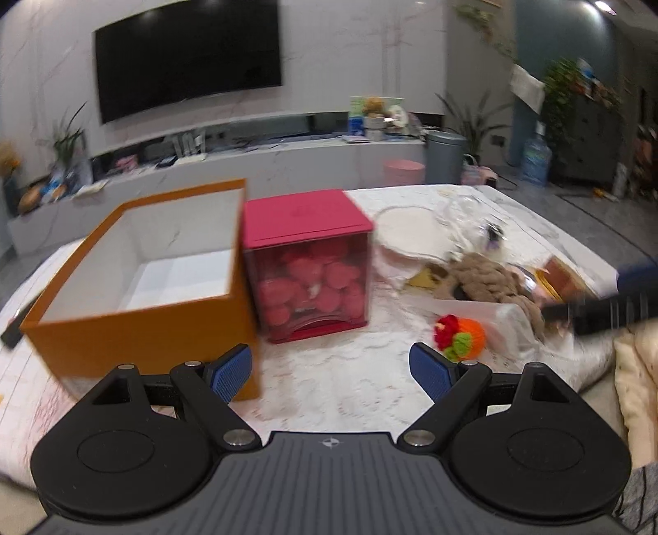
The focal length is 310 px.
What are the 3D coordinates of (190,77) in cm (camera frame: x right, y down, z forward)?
(-79.4, -112.9, 135.9)

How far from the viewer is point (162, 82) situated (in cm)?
132.6

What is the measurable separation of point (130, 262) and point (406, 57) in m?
2.059

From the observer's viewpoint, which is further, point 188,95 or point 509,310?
point 188,95

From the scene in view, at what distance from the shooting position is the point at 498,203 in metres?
0.647

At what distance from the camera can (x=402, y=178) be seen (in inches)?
58.94

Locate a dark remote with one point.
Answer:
(14,329)

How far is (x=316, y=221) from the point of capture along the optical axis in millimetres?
281

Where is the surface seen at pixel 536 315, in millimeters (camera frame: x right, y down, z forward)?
(216, 42, 269)

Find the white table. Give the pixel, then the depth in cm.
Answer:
(349, 371), 28.1 cm

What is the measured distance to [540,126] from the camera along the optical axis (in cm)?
194.0

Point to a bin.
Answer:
(443, 156)

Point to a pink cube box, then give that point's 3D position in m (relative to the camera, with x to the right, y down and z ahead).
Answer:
(308, 264), at (-0.020, -0.010, 0.278)

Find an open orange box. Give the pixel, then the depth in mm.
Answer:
(136, 284), 397 mm

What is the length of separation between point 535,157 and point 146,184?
2.858 m

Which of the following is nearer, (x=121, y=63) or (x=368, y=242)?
(x=368, y=242)

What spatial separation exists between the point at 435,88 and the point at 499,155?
861mm

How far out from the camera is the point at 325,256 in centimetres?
27.8

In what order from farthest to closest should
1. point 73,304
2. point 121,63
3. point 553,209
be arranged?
1. point 553,209
2. point 121,63
3. point 73,304

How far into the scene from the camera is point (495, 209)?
609 mm

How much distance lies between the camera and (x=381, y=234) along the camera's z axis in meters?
0.379

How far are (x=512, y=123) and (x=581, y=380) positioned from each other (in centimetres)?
258.5
